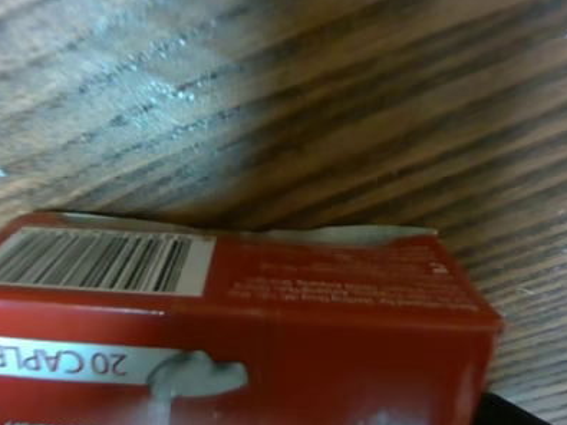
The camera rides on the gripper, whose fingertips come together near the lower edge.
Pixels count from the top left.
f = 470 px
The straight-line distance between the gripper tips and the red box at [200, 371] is 0.040 m.
